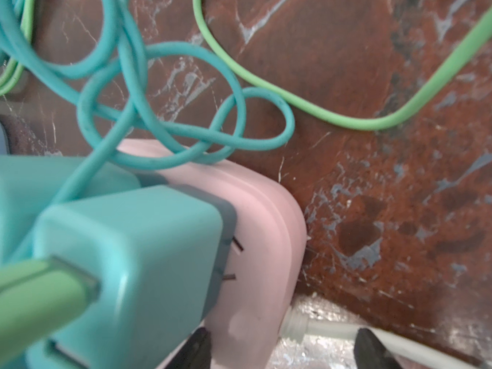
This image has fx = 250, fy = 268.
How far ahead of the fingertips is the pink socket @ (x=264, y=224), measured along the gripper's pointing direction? 0.010 meters
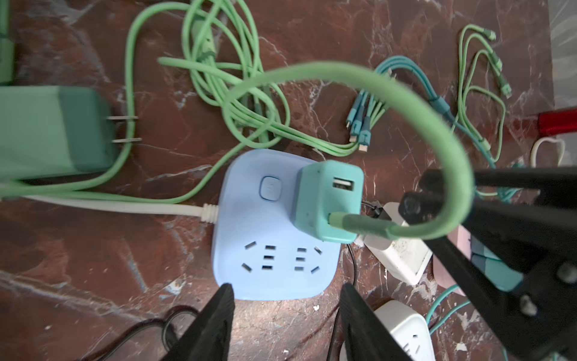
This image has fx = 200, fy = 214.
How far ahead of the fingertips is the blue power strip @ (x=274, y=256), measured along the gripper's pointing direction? 0.043 meters
